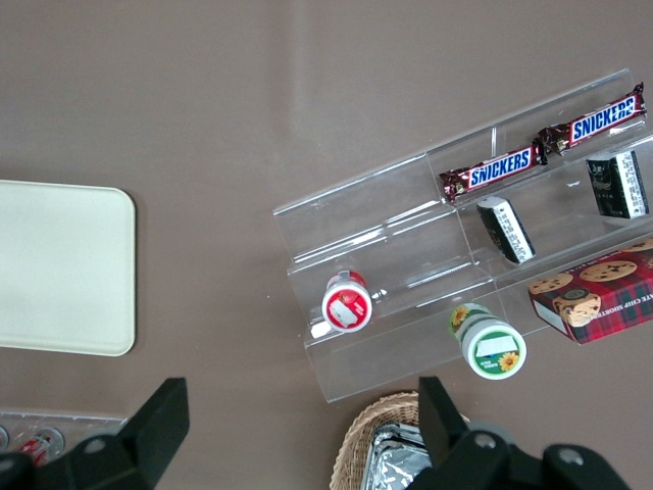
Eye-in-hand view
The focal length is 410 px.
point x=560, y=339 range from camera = 23 inches
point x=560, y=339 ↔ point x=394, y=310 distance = 9 inches
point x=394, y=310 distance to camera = 23 inches
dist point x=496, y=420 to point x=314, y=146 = 19 inches
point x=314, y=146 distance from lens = 22 inches
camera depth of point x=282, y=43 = 22 inches
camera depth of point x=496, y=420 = 24 inches
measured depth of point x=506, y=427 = 24 inches
